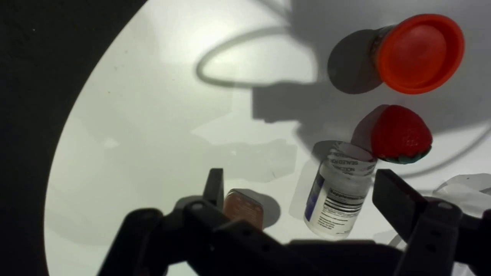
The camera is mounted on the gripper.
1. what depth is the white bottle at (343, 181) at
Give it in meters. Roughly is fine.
The depth is 0.24 meters.
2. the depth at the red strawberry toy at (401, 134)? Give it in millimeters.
About 225 millimeters.
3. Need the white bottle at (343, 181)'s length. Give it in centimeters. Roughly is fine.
That's around 9 centimeters.
